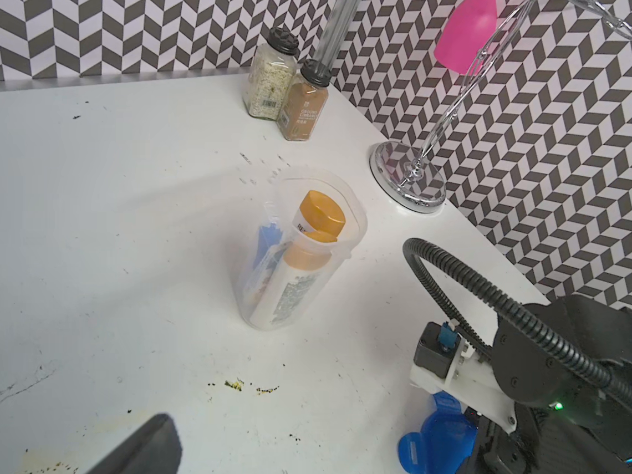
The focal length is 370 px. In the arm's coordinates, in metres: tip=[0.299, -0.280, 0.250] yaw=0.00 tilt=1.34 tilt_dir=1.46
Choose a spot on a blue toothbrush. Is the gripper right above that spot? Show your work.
Blue toothbrush: at (267, 243)
Where the gripper would land: below the picture
Gap right in the picture ≈ -0.004 m
Gap up in the picture ≈ 0.172 m
Picture right, in the arm's axes = (cos(yaw), sin(yaw)) = (cos(0.00), sin(0.00)) = (1.000, 0.000)
Picture up, in the arm's axes = (-sin(yaw), cos(yaw)) = (0.000, 1.000)
Move = gap right * picture right + gap up * picture up = -0.004 * (1.000, 0.000) + 0.172 * (0.000, 1.000) = (-0.004, 0.172) m
Goal = tip + move = (0.299, -0.280) + (-0.004, 0.172) = (0.295, -0.108) m
Length of the move = sqrt((-0.004)^2 + 0.172^2) = 0.172 m
Lined up (within 0.02 m)? 0.172 >= 0.02, so no
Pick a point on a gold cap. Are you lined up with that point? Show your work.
Gold cap: at (320, 214)
Where the gripper would land: below the picture
Gap right in the picture ≈ 0.029 m
Gap up in the picture ≈ 0.191 m
Picture right, in the arm's axes = (cos(yaw), sin(yaw)) = (cos(0.00), sin(0.00)) = (1.000, 0.000)
Picture up, in the arm's axes = (-sin(yaw), cos(yaw)) = (0.000, 1.000)
Move = gap right * picture right + gap up * picture up = 0.029 * (1.000, 0.000) + 0.191 * (0.000, 1.000) = (0.029, 0.191) m
Goal = tip + move = (0.299, -0.280) + (0.029, 0.191) = (0.328, -0.089) m
Length of the move = sqrt(0.029^2 + 0.191^2) = 0.193 m
Lined up (within 0.02 m)? 0.193 >= 0.02, so no
